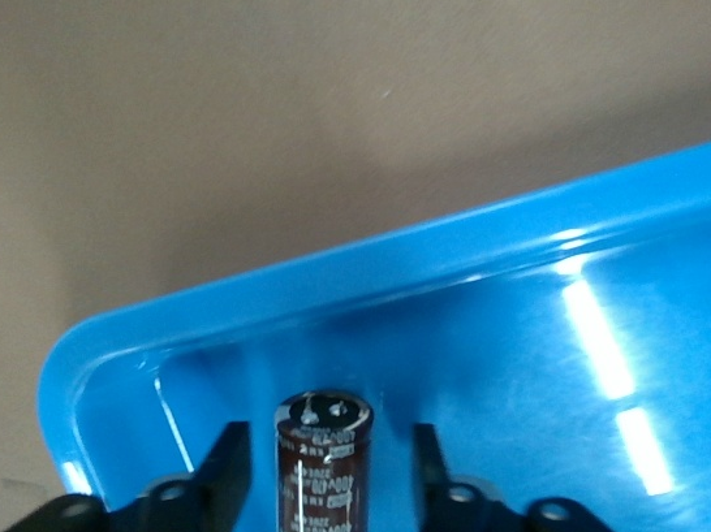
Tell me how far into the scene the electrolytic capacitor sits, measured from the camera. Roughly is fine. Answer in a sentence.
The electrolytic capacitor has a depth from the camera of 5 in.

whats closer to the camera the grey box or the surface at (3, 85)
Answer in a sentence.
I don't see the grey box anywhere in the frame.

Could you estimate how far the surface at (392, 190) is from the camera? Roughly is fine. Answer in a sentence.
As far as I can tell, the surface at (392, 190) is 6 in from the camera.

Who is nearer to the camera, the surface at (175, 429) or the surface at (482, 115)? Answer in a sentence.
In the depth comparison of the surface at (175, 429) and the surface at (482, 115), the closer one is the surface at (482, 115).

